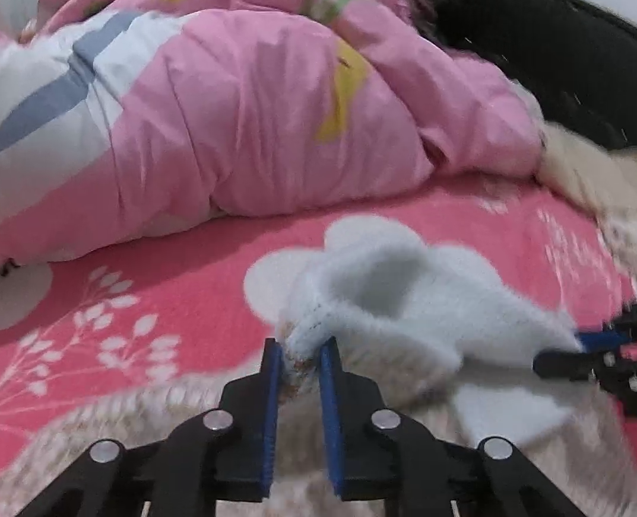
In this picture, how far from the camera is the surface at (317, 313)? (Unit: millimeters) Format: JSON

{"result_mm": 117}

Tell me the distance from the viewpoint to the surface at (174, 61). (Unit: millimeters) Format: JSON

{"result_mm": 249}

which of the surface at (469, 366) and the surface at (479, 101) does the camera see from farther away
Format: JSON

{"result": "surface at (479, 101)"}

